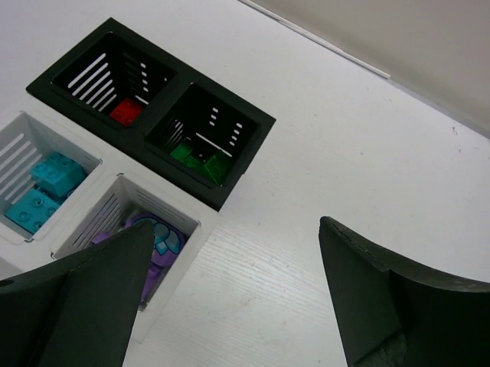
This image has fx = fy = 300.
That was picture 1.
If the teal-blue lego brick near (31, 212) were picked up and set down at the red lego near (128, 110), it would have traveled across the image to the right.
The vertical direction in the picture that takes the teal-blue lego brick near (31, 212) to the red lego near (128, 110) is up.
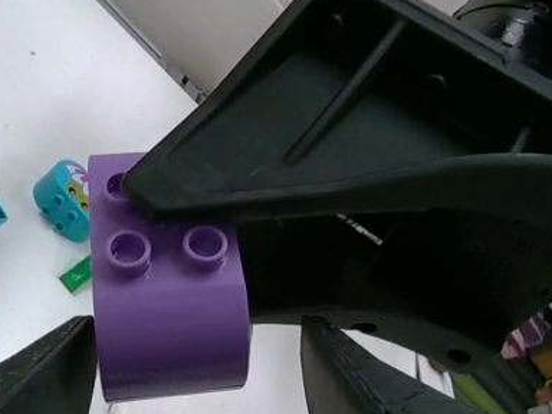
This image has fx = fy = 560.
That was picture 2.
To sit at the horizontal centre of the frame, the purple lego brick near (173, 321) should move right.
